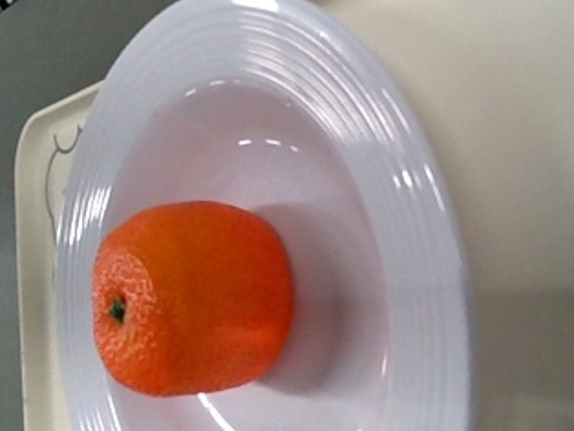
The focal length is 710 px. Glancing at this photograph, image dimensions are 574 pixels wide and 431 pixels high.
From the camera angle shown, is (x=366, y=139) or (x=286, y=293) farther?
(x=286, y=293)

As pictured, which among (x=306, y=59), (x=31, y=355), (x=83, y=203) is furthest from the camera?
(x=31, y=355)

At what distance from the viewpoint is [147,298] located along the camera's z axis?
8.77 inches

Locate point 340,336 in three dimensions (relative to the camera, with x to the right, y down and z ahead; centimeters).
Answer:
(1.9, 4.3, 24.7)

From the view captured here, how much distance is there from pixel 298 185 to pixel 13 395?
29.3 cm

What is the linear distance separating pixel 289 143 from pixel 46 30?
0.231m

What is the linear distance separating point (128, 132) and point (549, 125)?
0.554 feet

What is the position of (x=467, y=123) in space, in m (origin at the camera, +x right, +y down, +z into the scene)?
(0.054, -0.028, 0.208)

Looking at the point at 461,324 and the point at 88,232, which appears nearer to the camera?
the point at 461,324

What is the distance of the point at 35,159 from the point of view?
42.8 cm

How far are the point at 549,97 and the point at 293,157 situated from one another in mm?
103

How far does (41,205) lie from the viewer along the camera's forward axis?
425 mm

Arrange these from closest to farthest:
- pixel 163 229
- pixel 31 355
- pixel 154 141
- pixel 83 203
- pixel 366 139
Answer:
pixel 366 139 → pixel 163 229 → pixel 154 141 → pixel 83 203 → pixel 31 355

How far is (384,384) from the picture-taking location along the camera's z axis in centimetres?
23.2

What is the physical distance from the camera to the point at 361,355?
0.789 feet

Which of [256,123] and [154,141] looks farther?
[154,141]

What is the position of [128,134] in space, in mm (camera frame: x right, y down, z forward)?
(-63, -33, 290)

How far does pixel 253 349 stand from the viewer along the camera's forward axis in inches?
9.37

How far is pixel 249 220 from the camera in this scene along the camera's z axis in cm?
25.4

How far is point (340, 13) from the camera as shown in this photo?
0.244m

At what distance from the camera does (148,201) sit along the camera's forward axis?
30.0cm

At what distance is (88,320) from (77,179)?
0.064 m

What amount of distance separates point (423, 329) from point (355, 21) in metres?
0.114
